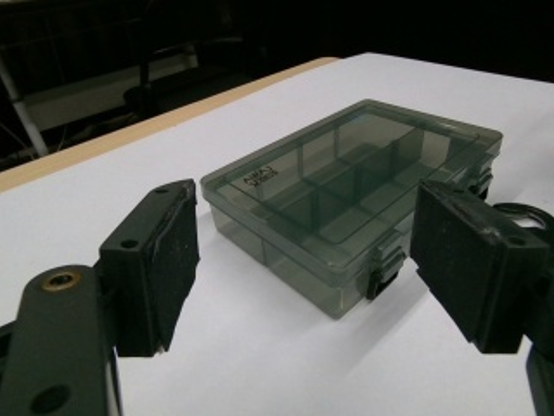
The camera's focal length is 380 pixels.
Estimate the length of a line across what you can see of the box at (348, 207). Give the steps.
True span ~ 21.1 cm
Edges: (252, 256), (497, 134)
Span in the image = sqrt((497 - 252)**2 + (256 - 134)**2) = 274 px
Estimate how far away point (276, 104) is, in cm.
49.9
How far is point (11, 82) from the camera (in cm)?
133.2
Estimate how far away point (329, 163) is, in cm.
36.5
